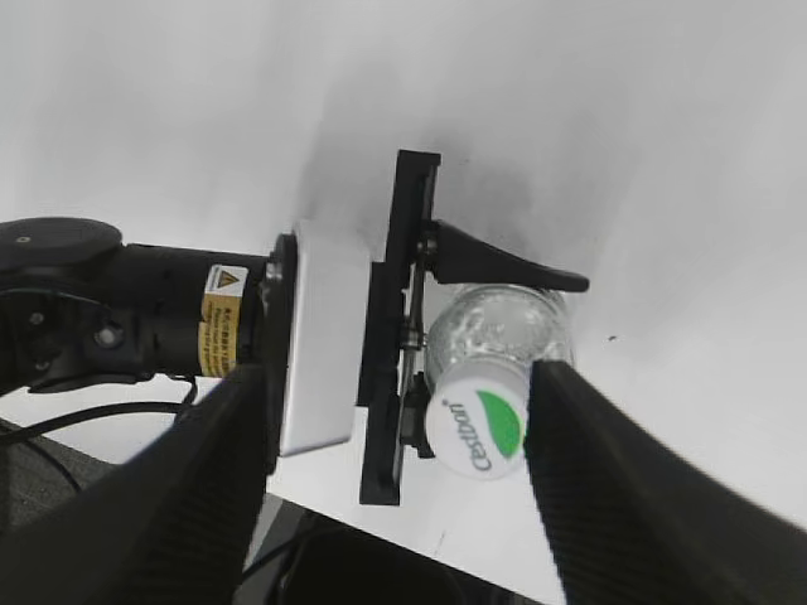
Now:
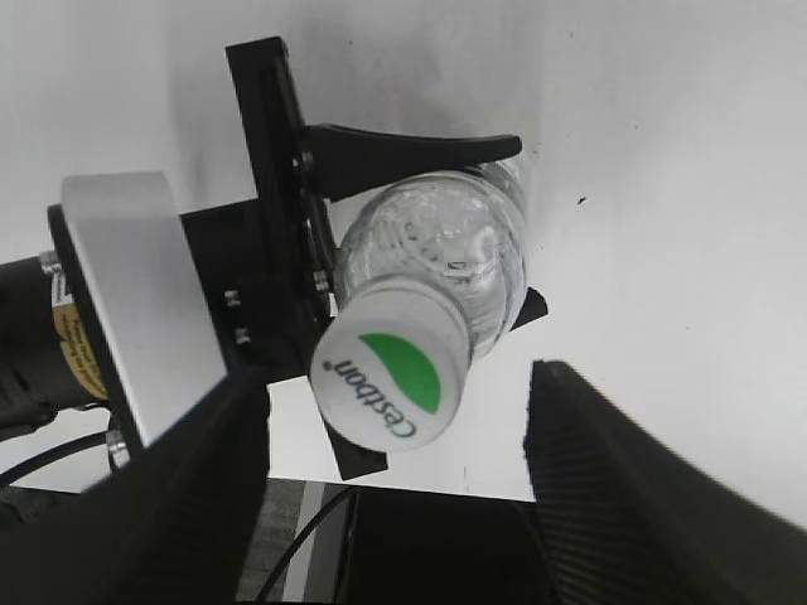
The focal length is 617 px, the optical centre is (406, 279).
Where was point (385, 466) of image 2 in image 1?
[397, 502]
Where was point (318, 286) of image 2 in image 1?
[410, 342]
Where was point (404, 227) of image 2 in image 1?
[493, 319]
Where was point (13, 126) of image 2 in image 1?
[168, 131]
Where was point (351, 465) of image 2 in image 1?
[370, 493]
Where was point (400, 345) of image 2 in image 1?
[501, 405]
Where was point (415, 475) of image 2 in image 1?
[394, 529]
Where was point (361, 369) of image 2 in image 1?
[467, 413]
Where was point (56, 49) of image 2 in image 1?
[230, 87]
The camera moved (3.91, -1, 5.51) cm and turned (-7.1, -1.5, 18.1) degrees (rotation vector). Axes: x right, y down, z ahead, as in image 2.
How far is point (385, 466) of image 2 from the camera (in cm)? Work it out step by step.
Same point in image 1: (397, 502)
Lens distortion: small
With the camera's turn undone = (397, 502) rotated by (7.1, 1.5, -18.1) degrees = (469, 410)
Disparity in x = 469 - 385 = 84 px
Pixels from centre = 469 - 406 = 63 px
Depth = (focal length * move right - pixels from centre * move ahead) / disparity = (617 * 3.91 - 63 * 5.51) / 84 = (2412.47 - 347.13) / 84 = 2065.34 / 84 = 24.6 cm
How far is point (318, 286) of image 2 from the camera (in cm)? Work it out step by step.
Same point in image 1: (410, 342)
Lens distortion: small
With the camera's turn undone = (410, 342) rotated by (7.1, 1.5, -18.1) degrees = (433, 260)
Disparity in x = 433 - 318 = 115 px
Pixels from centre = 433 - 406 = 27 px
Depth = (focal length * move right - pixels from centre * move ahead) / disparity = (617 * 3.91 - 27 * 5.51) / 115 = (2412.47 - 148.77) / 115 = 2263.7 / 115 = 19.7 cm
